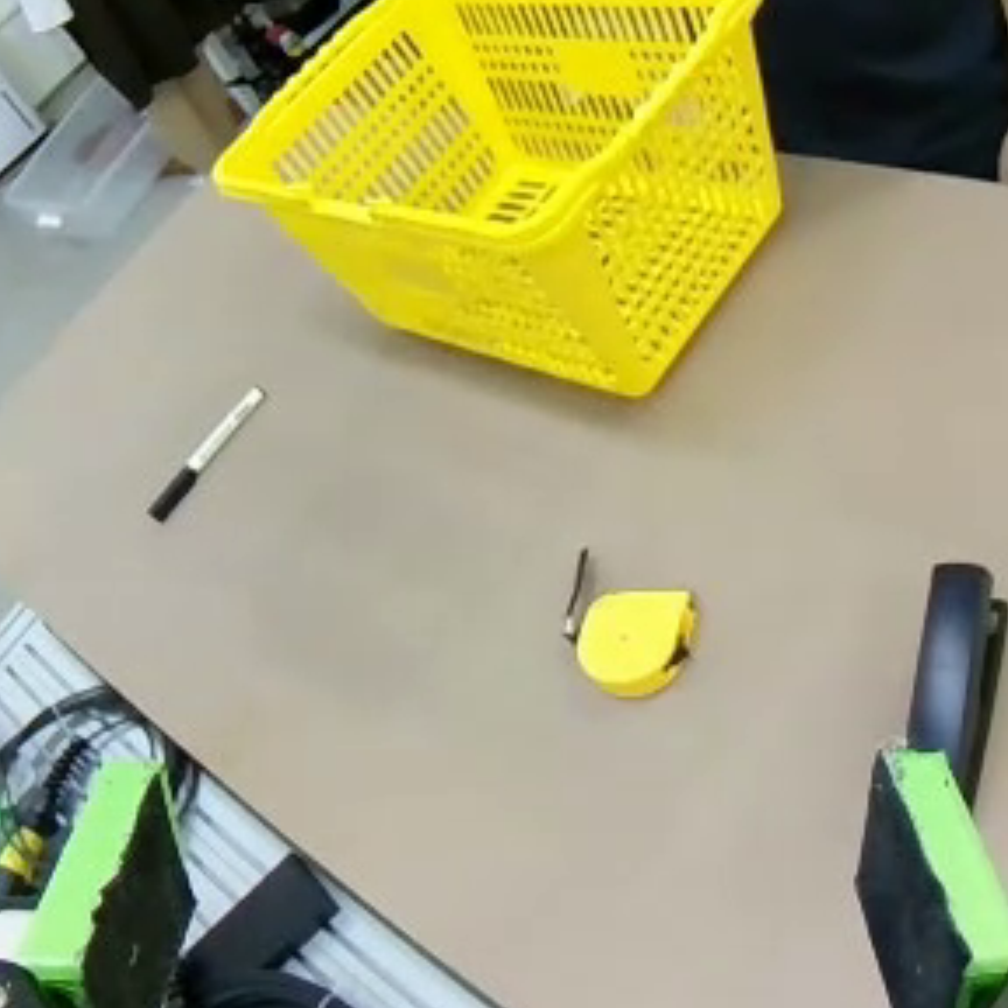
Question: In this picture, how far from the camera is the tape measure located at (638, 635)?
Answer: I'd say 67.2 cm.

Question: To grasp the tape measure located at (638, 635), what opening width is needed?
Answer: roughly 6.5 cm

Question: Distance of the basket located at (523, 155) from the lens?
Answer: 103.8 cm, roughly.

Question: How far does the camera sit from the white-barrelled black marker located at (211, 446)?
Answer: Looks like 99.7 cm.

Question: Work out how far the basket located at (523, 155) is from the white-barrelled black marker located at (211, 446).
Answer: 34.8 cm

